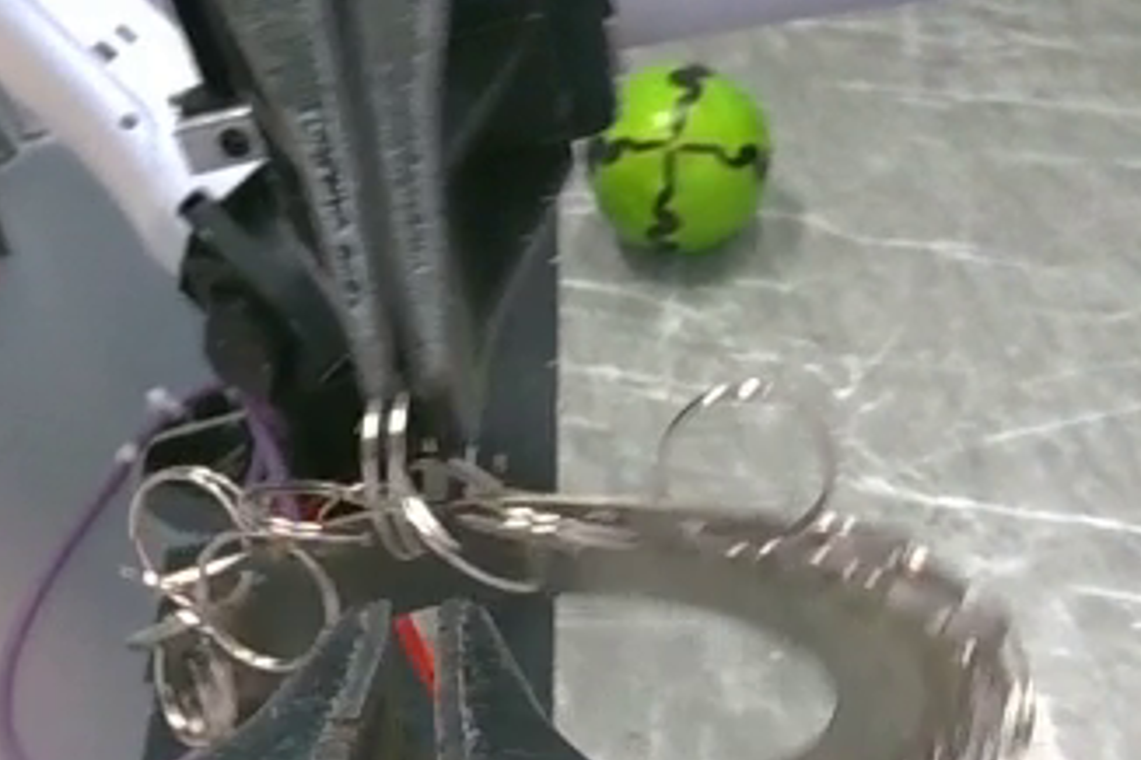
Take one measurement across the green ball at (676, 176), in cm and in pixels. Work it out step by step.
Physical span ≈ 8.1 cm
Endpoints: (667, 254), (691, 63)
Apparent span = √((691 - 667)² + (254 - 63)²) = 193 px
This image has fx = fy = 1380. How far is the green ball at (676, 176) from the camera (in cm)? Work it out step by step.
Depth = focal length × physical span / apparent span = 1380 × 8.1 / 193 = 57.9 cm
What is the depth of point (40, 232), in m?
0.76
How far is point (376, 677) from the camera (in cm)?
13.6
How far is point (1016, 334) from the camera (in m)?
0.56
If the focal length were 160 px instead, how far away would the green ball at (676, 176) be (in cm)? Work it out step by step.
Depth = focal length × physical span / apparent span = 160 × 8.1 / 193 = 6.7 cm
